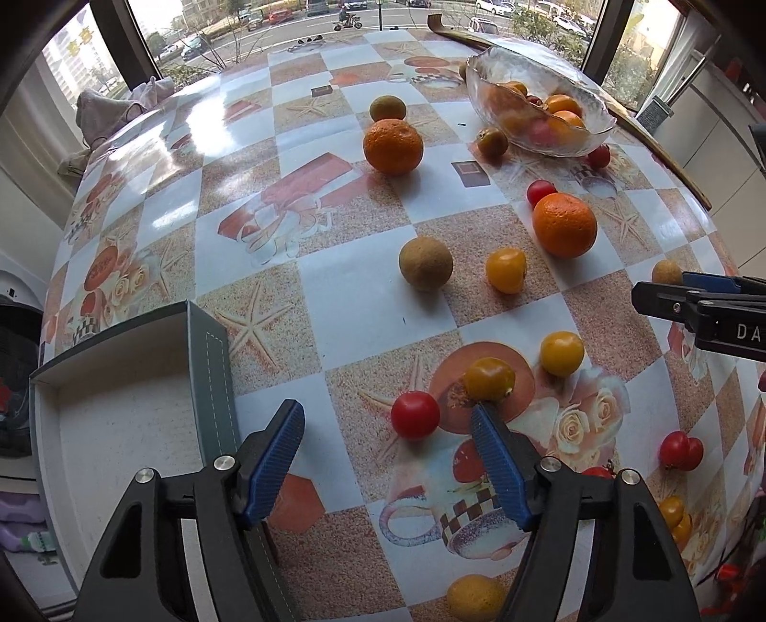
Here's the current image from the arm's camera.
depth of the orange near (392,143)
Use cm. 14.3 centimetres
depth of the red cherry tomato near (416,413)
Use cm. 11.0 centimetres
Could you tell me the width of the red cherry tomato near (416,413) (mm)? 20 millimetres
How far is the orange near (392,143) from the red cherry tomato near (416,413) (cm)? 14.0 centimetres
